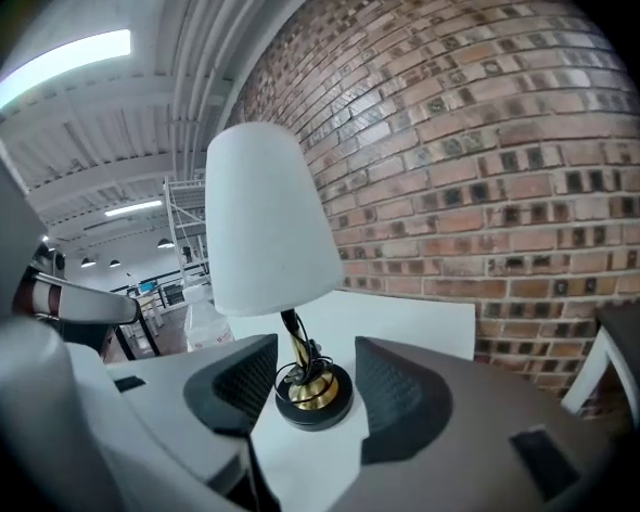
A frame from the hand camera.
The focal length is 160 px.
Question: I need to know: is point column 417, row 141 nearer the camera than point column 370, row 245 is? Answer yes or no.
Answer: yes

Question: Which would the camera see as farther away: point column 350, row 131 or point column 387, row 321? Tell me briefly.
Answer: Point column 350, row 131 is more distant.

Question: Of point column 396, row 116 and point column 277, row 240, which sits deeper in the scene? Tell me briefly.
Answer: Point column 396, row 116, it's more distant.

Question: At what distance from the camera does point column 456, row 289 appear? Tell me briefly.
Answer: Maybe 37.5 cm.

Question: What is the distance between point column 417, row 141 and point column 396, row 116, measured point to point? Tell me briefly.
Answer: Best guess: 10.2 cm.

